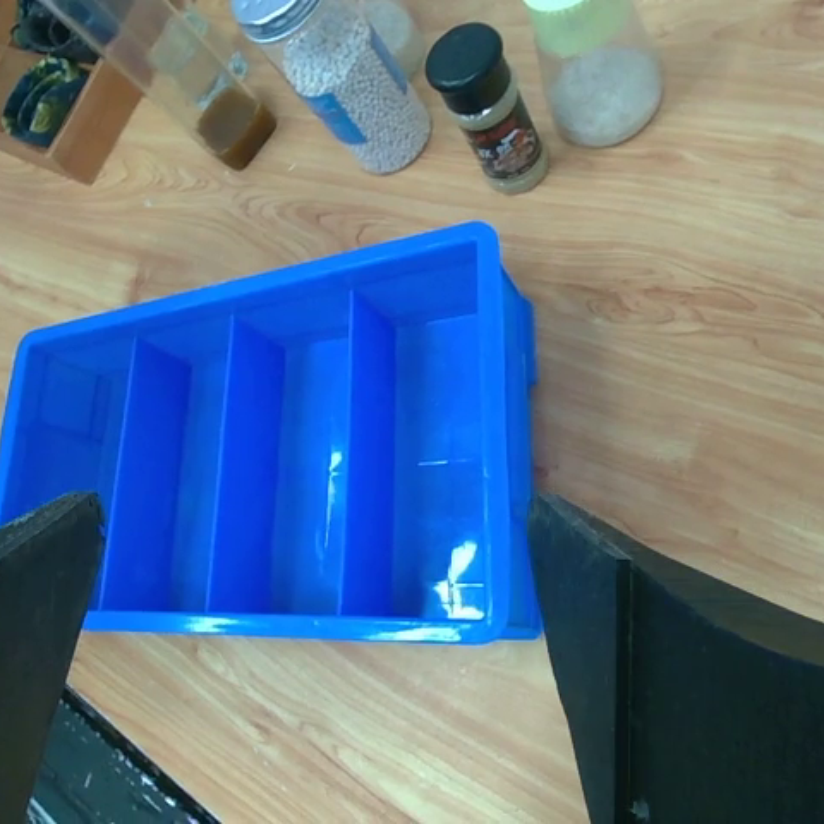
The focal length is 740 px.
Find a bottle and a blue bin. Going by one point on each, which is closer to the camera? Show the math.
Bottle: at (467, 69), depth ≈ 36.7 cm
Blue bin: at (285, 411), depth ≈ 48.8 cm
Comparison: 36.7 < 48.8
Closer to the camera: bottle
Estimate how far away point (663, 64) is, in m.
0.43
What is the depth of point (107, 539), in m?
0.46
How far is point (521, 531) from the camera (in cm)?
33.6
